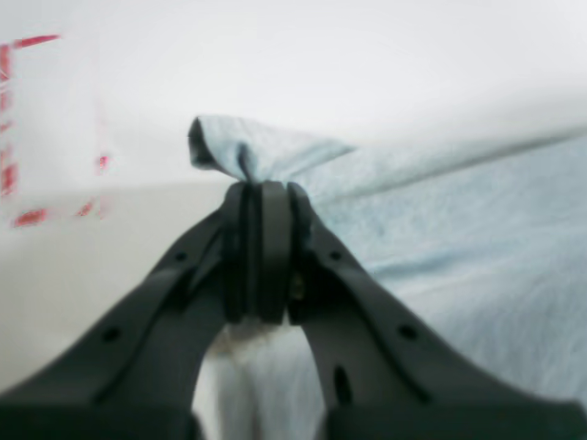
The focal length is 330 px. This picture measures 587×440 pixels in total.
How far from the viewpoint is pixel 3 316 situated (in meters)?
0.213

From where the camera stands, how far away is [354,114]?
0.727 ft

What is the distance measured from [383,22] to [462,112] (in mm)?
83

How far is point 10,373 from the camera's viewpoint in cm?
20.3

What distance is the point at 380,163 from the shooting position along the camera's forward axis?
19.3cm

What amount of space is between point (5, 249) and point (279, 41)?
25.1cm

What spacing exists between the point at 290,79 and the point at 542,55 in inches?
6.06

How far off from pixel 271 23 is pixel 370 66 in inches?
3.16

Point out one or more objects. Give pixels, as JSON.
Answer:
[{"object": "cloth", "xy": [416, 245]}]

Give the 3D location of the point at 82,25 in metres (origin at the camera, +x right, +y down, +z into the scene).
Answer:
(-0.176, -0.163, 0.262)

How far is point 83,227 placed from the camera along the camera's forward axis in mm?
224

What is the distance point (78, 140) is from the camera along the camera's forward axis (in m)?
0.239

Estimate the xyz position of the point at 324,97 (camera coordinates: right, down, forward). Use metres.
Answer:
(0.020, -0.082, 0.226)

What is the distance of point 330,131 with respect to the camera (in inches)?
8.63

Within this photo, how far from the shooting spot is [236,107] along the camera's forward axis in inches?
9.12
